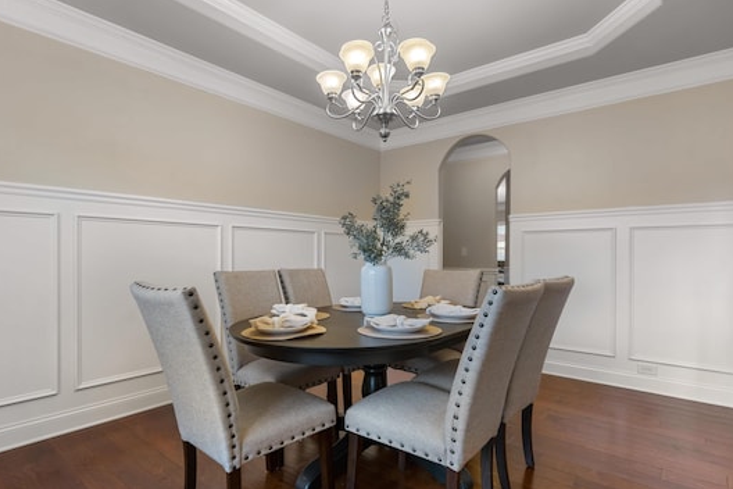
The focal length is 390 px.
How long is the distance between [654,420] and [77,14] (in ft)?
14.0

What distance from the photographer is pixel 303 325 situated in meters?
1.57

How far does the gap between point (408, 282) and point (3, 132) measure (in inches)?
143

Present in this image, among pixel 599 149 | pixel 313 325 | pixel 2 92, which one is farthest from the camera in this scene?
pixel 599 149

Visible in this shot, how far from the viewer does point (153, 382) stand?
8.39 feet

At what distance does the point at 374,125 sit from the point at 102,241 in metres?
2.86

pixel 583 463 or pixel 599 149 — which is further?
pixel 599 149

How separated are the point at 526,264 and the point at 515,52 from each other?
1.81 metres

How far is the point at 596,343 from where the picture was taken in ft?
11.2

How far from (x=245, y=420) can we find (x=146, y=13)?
2343 millimetres

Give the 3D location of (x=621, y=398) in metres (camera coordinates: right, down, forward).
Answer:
(1.84, 1.12, 2.98)

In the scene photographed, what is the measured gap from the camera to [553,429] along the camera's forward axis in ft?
7.79

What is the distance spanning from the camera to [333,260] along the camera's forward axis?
4.06 meters

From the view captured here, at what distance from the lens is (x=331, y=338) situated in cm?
151

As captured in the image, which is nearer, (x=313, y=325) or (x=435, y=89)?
(x=313, y=325)

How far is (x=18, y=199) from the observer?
2002 mm

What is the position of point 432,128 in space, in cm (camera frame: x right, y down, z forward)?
(68, -123, 429)

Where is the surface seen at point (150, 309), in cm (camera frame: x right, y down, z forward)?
(-72, 21, 124)

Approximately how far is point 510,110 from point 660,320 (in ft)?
7.07

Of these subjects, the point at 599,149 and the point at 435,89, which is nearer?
the point at 435,89

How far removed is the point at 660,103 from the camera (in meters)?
3.24

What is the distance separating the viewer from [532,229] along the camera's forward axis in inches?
148

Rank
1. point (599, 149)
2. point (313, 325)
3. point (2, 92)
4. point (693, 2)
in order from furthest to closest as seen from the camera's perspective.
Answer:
point (599, 149)
point (693, 2)
point (2, 92)
point (313, 325)
